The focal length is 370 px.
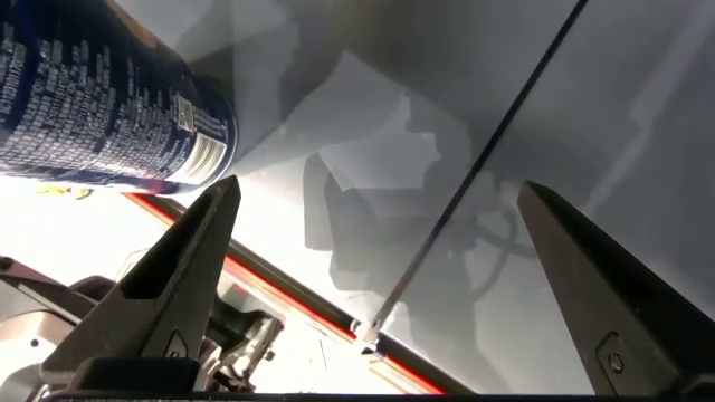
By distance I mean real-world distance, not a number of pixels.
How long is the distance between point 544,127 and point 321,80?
0.127 metres

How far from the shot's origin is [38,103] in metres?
0.083

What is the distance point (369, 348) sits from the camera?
0.198 metres

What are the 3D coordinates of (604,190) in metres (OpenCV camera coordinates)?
(0.137, -0.006, 0.201)

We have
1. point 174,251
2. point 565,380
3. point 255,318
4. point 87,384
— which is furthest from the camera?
point 255,318

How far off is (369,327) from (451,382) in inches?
2.10

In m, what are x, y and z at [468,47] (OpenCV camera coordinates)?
(0.063, -0.086, 0.205)

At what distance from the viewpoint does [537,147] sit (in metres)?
0.202

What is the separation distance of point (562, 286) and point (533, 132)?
0.413 feet

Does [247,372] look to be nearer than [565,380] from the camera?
No

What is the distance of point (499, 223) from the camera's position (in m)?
0.200

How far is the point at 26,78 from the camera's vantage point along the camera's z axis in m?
0.079

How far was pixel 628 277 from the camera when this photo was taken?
82mm

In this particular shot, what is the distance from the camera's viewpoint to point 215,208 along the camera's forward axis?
10.5 centimetres

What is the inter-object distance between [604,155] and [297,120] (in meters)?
0.172

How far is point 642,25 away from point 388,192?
0.567 ft

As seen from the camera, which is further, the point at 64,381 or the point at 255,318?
the point at 255,318

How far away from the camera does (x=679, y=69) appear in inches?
8.02

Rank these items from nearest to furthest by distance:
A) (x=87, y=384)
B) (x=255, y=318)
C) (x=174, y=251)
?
(x=87, y=384) → (x=174, y=251) → (x=255, y=318)

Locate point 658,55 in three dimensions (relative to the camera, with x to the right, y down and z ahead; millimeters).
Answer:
(170, -82, 204)

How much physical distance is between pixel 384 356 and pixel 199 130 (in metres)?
0.148

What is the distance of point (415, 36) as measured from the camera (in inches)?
8.09

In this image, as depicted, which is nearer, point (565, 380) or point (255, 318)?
point (565, 380)
